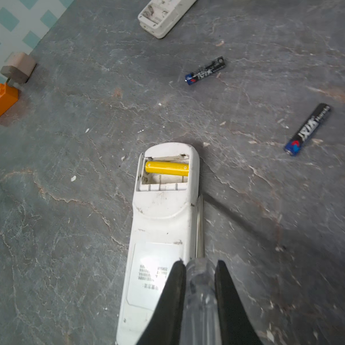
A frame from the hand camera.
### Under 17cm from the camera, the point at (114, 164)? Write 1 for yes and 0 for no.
0

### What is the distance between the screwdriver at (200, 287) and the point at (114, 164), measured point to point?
~17.4cm

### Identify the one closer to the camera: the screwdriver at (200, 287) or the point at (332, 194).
The screwdriver at (200, 287)

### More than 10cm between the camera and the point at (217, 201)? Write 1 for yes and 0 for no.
1

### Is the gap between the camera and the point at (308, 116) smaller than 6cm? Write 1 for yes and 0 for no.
0

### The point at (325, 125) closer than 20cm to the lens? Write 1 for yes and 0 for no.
1

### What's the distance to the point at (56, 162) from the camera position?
~27.8cm

